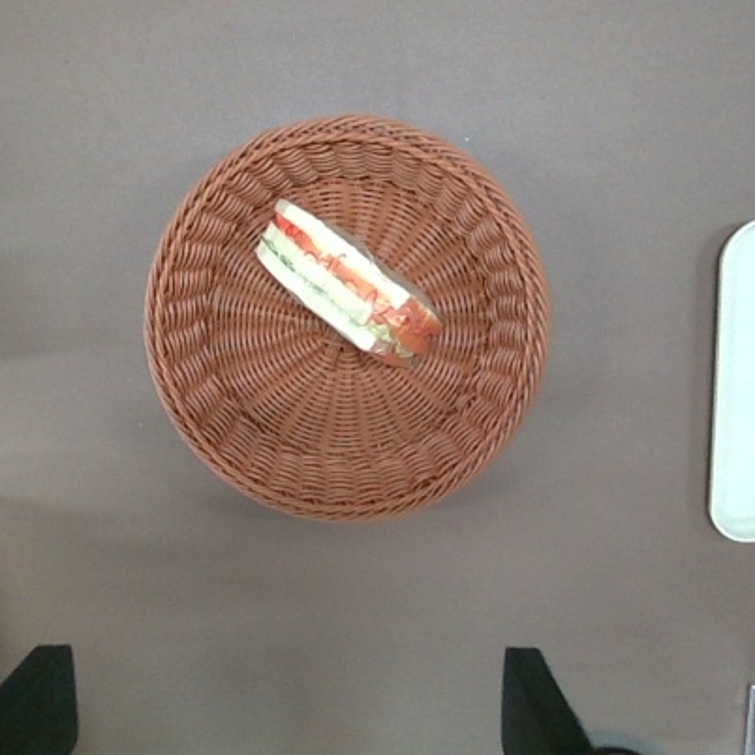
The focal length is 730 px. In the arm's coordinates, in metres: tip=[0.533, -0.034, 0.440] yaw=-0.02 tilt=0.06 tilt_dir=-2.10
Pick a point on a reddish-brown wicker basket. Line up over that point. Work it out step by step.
Reddish-brown wicker basket: at (325, 432)
Where the gripper would land: (346, 374)
Gap right in the image ≈ -0.017 m
Gap up in the image ≈ -0.047 m
Image right, in the arm's axes = (cos(yaw), sin(yaw)) = (cos(-0.02), sin(-0.02)) = (1.000, -0.020)
Image up, in the arm's axes = (-sin(yaw), cos(yaw)) = (0.020, 1.000)
Move = gap right × image right + gap up × image up = -0.017 × (1.000, -0.020) + (-0.047) × (0.020, 1.000) = (-0.018, -0.047) m
Target = tip + move = (0.533, -0.034) + (-0.018, -0.047) = (0.515, -0.081) m
Length of the move = √((-0.018)² + (-0.047)²) = 0.050 m
Lined up already (within 0.02 m)? 0.050 ≥ 0.02, so no
